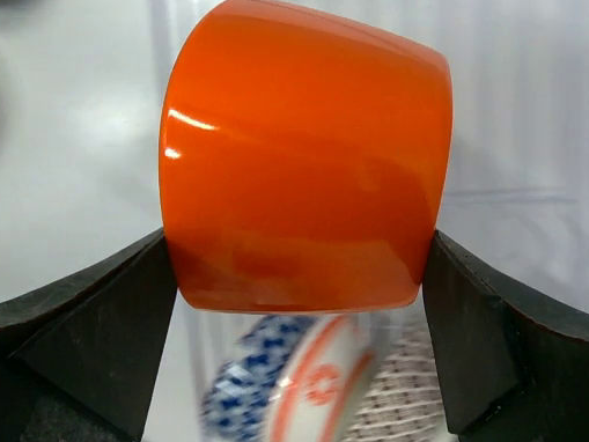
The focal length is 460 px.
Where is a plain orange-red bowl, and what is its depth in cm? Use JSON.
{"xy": [304, 126], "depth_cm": 11.9}
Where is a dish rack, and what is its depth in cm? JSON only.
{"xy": [544, 4], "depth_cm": 36.0}
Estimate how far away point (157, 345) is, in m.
0.127
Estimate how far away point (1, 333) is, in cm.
6.6
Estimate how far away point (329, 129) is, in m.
0.119
